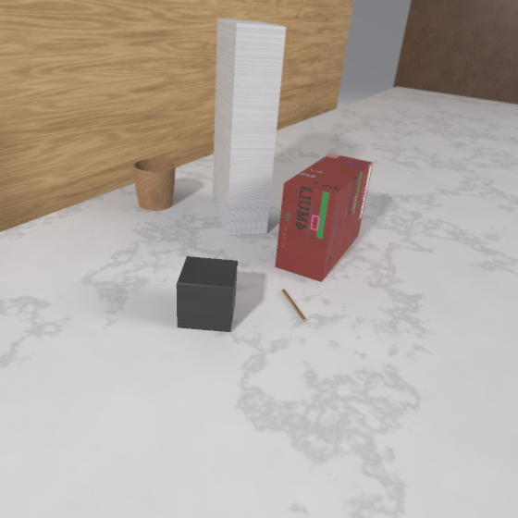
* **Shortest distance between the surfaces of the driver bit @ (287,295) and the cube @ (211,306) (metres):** 0.043m
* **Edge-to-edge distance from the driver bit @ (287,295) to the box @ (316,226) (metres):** 0.032m
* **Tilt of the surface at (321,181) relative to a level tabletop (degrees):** 0 deg
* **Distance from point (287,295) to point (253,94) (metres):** 0.185m
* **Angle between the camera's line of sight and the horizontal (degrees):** 29 deg
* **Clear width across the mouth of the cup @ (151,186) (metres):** 0.044m
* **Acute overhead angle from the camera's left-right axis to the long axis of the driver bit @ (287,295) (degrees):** 70 deg
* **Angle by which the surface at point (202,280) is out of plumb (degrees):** 88 deg
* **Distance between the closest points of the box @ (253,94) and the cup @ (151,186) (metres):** 0.044m
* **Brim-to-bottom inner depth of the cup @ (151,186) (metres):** 0.043m
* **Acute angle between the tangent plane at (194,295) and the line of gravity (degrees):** 0 deg
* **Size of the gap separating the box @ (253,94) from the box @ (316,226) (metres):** 0.038m
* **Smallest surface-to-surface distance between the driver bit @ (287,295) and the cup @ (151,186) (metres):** 0.202m
